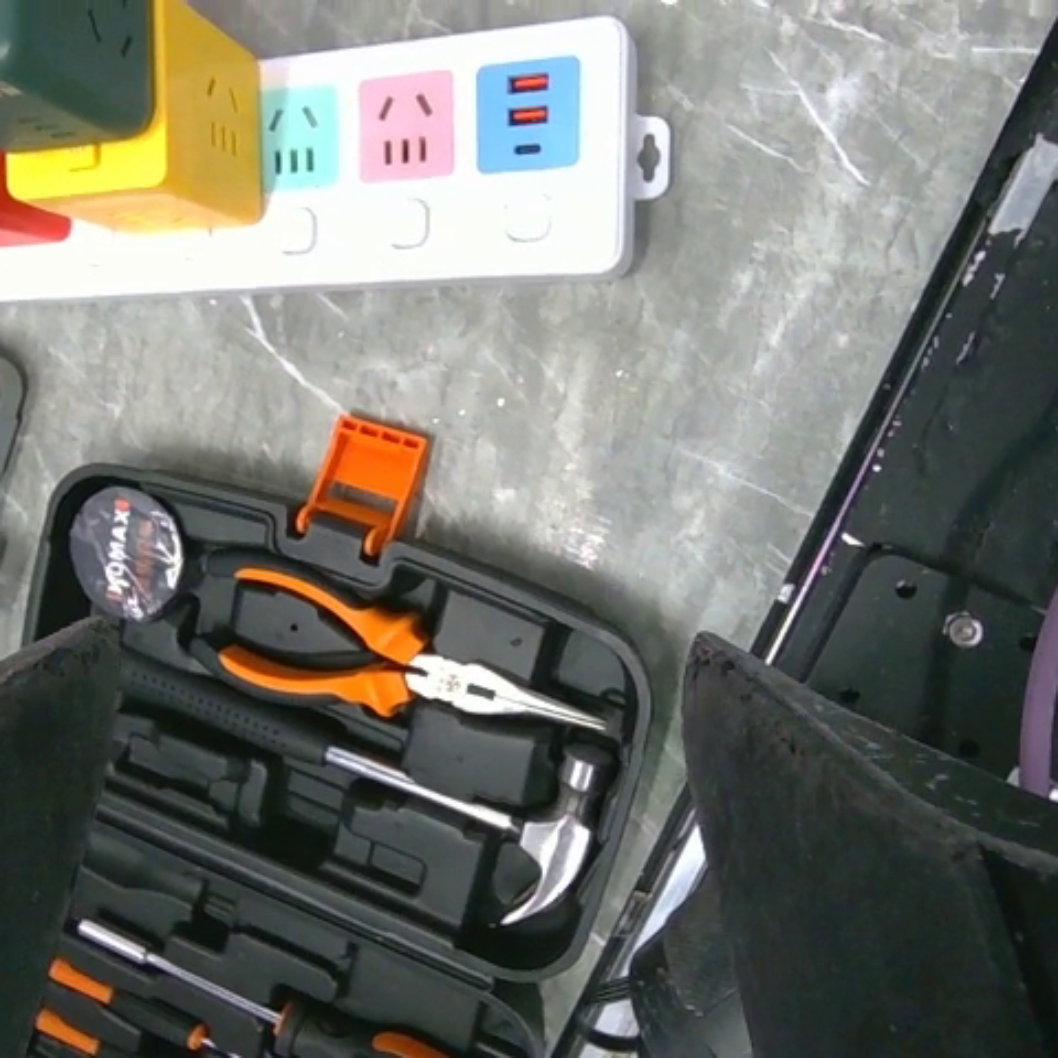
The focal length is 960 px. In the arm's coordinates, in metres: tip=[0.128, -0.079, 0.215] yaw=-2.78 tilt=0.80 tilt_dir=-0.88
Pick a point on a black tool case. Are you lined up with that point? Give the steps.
Black tool case: pixel (281, 871)
Going straight down, the gripper lands at: (604, 510)
Offset right in the picture ~ -0.119 m
Offset up in the picture ~ -0.148 m
Picture right, in the arm's axes = (cos(yaw), sin(yaw)) = (cos(-2.78), sin(-2.78)) = (-0.935, -0.354)
Picture up, in the arm's axes = (-sin(yaw), cos(yaw)) = (0.354, -0.935)
Move = offset right * picture right + offset up * picture up = -0.119 * (-0.935, -0.354) + (-0.148) * (0.354, -0.935) = (0.059, 0.181) m
New position = tip + move = (0.128, -0.079) + (0.059, 0.181) = (0.187, 0.102) m
Length of the move = sqrt(0.059**2 + 0.181**2) = 0.190 m
Lined up (within 0.02 m)? 0.190 >= 0.02, so no
